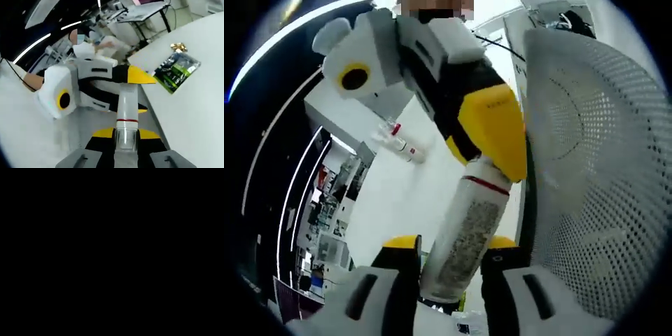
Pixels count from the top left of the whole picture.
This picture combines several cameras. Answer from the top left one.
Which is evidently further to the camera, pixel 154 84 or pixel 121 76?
pixel 154 84

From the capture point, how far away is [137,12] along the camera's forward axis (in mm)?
428

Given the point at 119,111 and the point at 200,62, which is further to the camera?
the point at 200,62

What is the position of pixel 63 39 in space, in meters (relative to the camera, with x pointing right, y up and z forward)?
(-2.547, 2.221, 3.664)

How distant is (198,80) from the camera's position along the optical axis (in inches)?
6.41

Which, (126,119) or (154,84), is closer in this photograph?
(126,119)

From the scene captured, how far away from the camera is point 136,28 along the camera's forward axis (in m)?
1.395

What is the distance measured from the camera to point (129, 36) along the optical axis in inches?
57.55

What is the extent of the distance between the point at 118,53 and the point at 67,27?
3.819 m

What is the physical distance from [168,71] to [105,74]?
22.5 cm

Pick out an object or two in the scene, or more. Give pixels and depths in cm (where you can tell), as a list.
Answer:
- table (213, 117)
- green-and-black sachet (177, 71): 22.2 cm
- person (99, 42)

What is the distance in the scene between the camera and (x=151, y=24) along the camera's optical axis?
1.465 m

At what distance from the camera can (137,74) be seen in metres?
0.124

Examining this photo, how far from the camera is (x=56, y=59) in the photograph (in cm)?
369.1

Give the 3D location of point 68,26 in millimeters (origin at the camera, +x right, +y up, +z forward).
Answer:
(-2258, 2797, 3298)

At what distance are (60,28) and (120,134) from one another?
4.923 m

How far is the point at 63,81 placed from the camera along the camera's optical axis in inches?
4.12

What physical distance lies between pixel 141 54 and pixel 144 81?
12.02 inches
